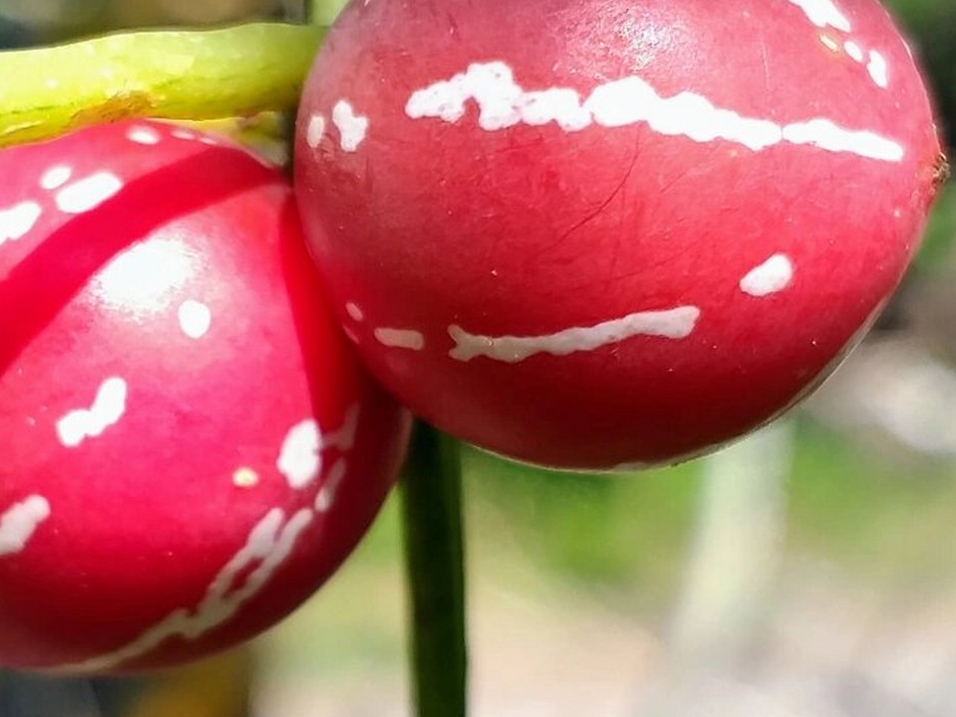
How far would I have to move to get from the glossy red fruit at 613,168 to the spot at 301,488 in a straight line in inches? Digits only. 0.7
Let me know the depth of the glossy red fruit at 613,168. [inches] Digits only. 2.9
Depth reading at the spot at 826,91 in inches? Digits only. 3.0
